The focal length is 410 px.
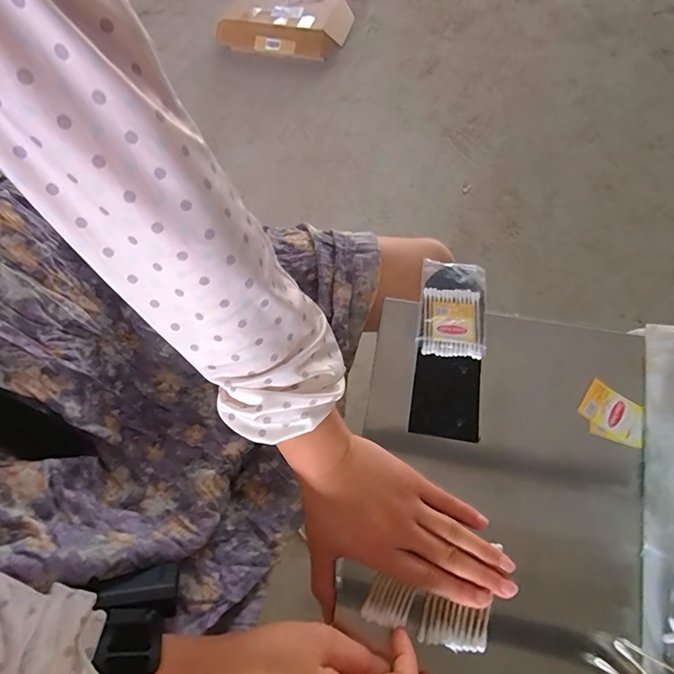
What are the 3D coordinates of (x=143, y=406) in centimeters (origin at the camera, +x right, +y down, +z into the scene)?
(-18.1, 6.5, 38.5)

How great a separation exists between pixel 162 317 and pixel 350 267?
25.5cm

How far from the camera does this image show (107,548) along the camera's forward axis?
0.29 m

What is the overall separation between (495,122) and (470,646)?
4.524 ft

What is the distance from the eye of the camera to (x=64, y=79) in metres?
0.15

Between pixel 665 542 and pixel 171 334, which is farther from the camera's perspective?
pixel 665 542

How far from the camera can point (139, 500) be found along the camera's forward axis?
364 mm

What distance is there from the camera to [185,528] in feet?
1.13

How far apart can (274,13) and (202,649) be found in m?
1.82

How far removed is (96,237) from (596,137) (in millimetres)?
1484

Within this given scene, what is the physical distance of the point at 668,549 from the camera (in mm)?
308

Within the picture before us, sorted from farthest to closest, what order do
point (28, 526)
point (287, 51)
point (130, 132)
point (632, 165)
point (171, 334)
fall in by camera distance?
point (287, 51) > point (632, 165) > point (28, 526) > point (171, 334) > point (130, 132)

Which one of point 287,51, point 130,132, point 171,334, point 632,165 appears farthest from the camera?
point 287,51

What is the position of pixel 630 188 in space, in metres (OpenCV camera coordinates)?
(0.855, -0.433, 1.201)

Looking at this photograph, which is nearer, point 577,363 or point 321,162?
point 577,363

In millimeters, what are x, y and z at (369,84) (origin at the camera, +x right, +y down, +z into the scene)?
(115, -888, 1452)

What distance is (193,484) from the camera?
361mm

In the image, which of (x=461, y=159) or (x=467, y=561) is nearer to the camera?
(x=467, y=561)

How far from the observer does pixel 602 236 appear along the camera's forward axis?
1.12m

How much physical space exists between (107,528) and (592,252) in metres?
1.20

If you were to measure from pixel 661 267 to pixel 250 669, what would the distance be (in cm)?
134.2

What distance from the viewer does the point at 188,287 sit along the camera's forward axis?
20.7 cm

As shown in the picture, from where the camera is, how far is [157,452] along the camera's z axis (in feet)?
1.26
